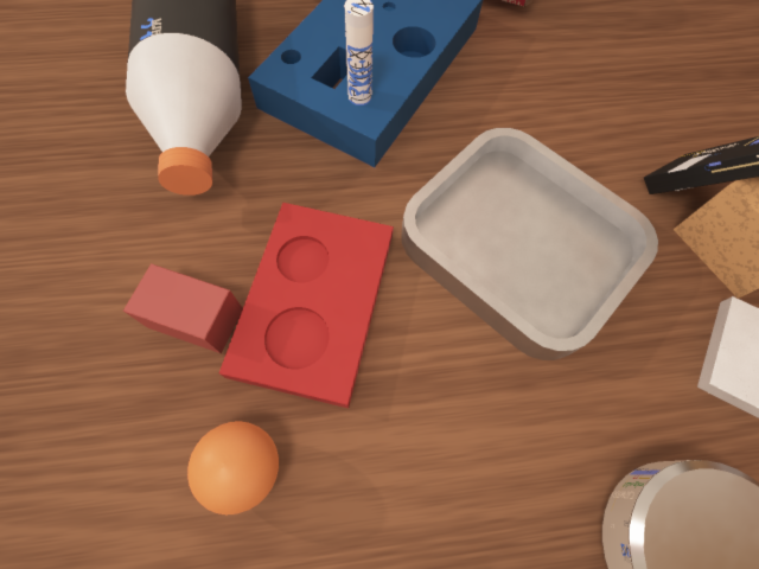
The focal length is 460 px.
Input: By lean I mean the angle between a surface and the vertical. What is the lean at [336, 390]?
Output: About 90°
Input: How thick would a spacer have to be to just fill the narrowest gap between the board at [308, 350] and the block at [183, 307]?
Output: About 0.004 m
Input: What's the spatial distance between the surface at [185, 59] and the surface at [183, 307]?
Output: About 0.147 m
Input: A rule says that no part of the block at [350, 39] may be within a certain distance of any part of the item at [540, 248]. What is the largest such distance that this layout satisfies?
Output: About 0.044 m
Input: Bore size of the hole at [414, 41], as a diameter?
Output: About 0.032 m
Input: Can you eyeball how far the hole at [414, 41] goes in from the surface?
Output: About 0.022 m
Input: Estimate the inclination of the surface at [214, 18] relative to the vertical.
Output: About 42°
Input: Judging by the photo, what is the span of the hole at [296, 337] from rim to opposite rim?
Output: About 0.037 m
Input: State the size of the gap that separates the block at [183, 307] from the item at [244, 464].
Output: About 0.044 m
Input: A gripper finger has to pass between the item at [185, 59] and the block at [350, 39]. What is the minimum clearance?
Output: About 0.005 m
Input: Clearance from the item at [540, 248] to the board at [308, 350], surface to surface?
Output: About 0.006 m
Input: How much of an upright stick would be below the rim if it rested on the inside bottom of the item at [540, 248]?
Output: About 0.016 m
